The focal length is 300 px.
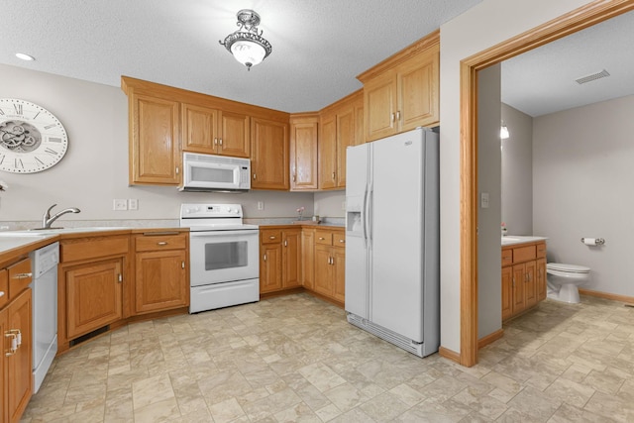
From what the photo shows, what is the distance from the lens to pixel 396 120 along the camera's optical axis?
2.55 metres

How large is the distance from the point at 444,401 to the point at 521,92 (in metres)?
3.54

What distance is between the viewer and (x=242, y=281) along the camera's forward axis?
3395 millimetres

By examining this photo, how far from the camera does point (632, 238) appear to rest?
3529mm

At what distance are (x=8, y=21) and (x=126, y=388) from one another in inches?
104

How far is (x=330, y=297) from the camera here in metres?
3.39

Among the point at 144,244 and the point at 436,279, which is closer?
the point at 436,279

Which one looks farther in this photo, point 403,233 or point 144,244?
point 144,244

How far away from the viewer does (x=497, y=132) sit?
2.47 meters

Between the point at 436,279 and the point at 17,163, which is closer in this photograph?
the point at 436,279

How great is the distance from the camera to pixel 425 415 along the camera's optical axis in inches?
60.9

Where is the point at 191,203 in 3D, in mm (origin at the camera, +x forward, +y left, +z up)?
(3578, 1518, 96)

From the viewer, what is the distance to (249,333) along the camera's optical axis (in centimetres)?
262

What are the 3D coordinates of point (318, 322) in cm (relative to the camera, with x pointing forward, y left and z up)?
(287, -1, -108)

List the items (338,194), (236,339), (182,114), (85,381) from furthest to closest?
(338,194) → (182,114) → (236,339) → (85,381)

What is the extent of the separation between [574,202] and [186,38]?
4944mm

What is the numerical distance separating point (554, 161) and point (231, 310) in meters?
4.72

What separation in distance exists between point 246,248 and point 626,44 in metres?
3.97

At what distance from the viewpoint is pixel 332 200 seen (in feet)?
13.8

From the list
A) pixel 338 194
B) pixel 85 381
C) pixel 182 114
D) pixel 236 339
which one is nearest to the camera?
pixel 85 381

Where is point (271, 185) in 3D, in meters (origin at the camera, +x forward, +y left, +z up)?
(3.93, 0.60, 0.34)

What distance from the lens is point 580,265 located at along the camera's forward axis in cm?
374

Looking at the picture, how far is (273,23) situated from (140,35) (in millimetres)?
1050
